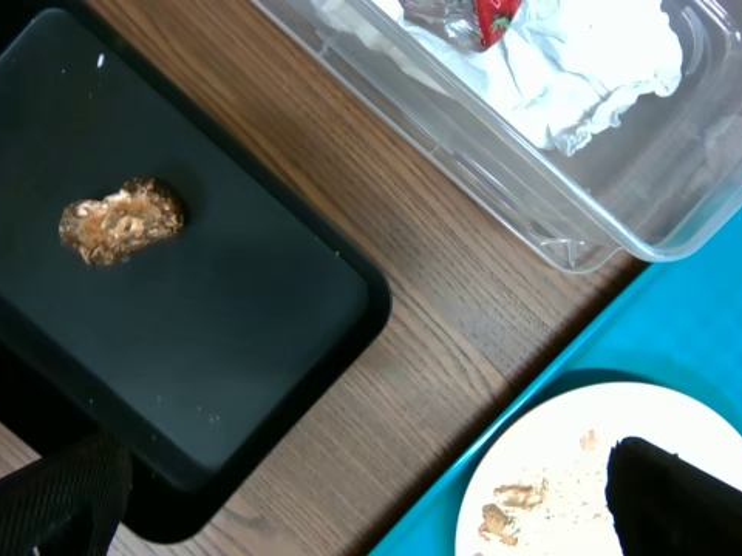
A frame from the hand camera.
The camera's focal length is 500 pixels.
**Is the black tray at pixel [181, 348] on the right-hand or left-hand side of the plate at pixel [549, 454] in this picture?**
Left

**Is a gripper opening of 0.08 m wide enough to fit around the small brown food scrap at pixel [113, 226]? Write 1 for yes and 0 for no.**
1

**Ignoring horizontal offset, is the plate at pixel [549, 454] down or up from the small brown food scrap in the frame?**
Down

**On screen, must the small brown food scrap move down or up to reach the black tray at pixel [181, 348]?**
Down

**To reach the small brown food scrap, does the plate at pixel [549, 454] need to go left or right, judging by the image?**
Left

